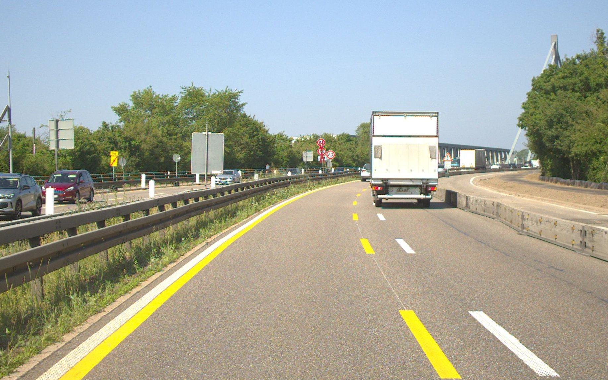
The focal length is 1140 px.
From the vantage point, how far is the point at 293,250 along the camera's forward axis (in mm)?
19799

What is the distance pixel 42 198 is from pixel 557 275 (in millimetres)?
30759

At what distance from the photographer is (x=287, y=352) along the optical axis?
369 inches

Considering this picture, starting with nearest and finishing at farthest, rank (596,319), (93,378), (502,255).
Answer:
(93,378)
(596,319)
(502,255)

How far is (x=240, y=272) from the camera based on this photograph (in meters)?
16.1

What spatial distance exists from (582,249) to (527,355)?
11.7 metres

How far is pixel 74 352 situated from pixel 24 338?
0.50 meters

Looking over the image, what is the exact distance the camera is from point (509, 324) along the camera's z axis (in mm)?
10908

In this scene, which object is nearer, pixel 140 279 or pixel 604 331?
pixel 604 331

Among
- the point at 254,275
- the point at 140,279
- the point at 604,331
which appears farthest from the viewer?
the point at 254,275

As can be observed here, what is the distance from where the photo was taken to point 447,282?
48.7 feet

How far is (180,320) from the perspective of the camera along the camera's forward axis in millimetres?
11161

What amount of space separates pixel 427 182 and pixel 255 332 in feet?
94.5

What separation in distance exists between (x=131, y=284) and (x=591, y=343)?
20.8ft

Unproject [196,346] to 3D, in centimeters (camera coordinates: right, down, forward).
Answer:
(-91, 132, 964)

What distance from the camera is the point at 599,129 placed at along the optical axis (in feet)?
239

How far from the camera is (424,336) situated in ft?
33.4

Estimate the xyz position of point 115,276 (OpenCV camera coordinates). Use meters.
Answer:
(-2.48, 1.12, 14.95)

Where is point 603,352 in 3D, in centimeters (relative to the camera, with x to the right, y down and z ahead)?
(247, 133, 941)

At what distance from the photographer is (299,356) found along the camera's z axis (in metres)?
9.00

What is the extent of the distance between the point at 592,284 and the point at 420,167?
2409 centimetres

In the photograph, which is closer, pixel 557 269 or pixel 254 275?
pixel 254 275

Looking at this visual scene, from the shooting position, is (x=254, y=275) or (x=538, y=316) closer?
(x=538, y=316)
